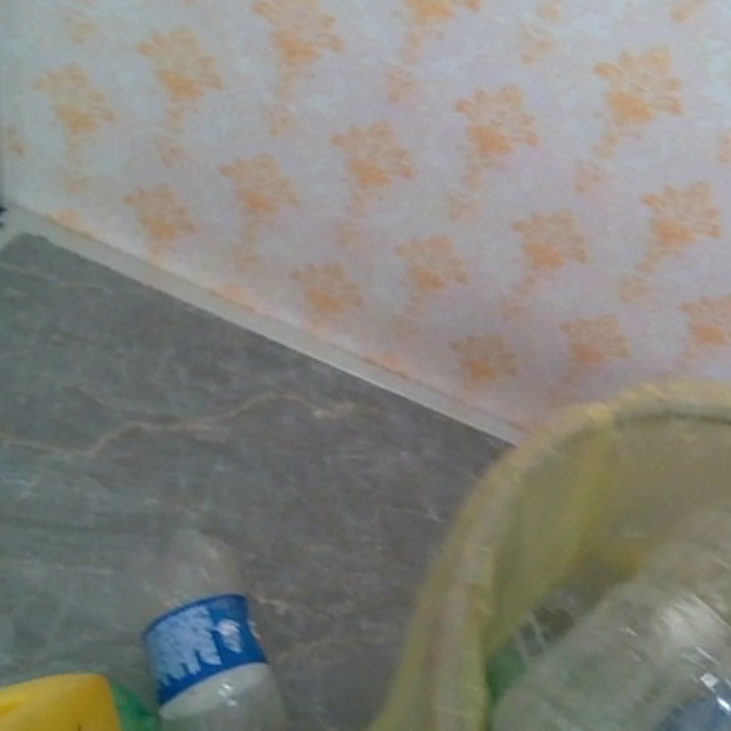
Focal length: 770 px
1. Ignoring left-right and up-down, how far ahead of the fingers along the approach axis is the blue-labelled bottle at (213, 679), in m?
0.216 m.
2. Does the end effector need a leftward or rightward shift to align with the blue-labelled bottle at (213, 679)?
Left.
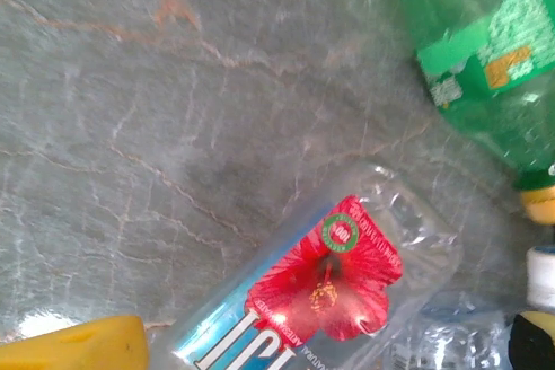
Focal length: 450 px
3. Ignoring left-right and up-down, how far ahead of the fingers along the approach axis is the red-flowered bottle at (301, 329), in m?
0.039 m.
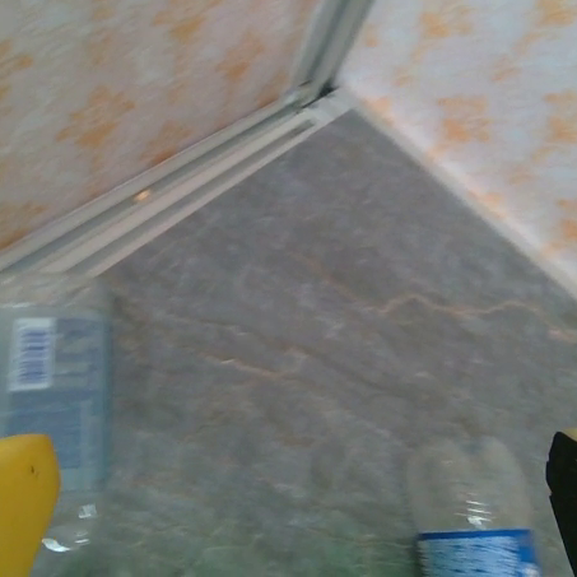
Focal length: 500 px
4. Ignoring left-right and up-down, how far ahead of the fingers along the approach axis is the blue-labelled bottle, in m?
0.102 m.
